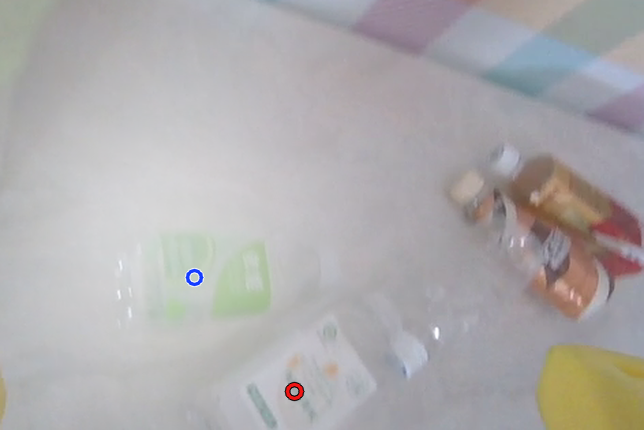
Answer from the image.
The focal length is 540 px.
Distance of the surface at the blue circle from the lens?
33.8 cm
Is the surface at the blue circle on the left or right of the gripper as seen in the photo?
left
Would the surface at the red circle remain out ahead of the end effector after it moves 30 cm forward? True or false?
false
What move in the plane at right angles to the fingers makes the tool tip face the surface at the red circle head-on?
right: 1.8 cm; down: 20.4 cm
